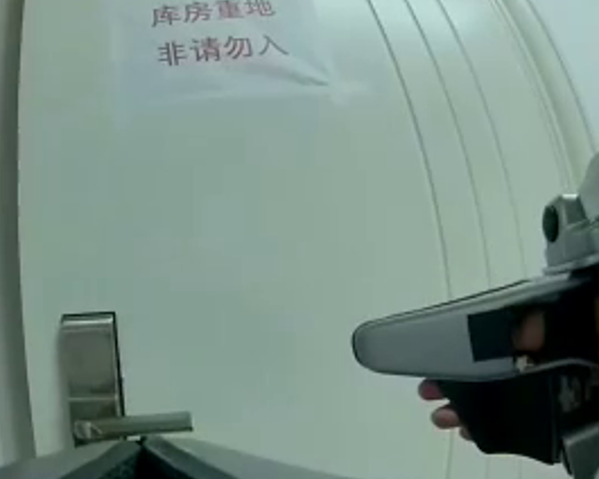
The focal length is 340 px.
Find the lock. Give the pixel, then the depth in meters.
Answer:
[87,371], 0.327 meters

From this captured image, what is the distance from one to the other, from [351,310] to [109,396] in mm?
316

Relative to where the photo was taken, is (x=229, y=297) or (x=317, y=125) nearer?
(x=229, y=297)

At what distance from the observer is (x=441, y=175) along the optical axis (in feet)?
1.75

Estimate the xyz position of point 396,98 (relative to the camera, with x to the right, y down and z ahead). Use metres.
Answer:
(0.153, -0.206, 0.536)

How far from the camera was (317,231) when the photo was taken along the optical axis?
1.493ft

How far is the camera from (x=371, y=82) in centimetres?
52.9

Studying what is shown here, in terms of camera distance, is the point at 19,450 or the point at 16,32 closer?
the point at 19,450

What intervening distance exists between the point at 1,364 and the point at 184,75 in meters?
0.50

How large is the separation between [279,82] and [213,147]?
140 mm

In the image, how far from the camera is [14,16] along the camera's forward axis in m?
0.44

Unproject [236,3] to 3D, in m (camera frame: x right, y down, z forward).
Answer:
(-0.067, -0.370, 0.494)

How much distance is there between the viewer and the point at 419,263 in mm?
494

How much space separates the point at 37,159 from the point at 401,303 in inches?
20.59

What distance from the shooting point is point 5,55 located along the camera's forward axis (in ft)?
1.38

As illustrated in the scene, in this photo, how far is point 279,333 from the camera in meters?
0.42

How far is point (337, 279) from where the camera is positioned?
452mm

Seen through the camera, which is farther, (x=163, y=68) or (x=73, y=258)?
(x=163, y=68)
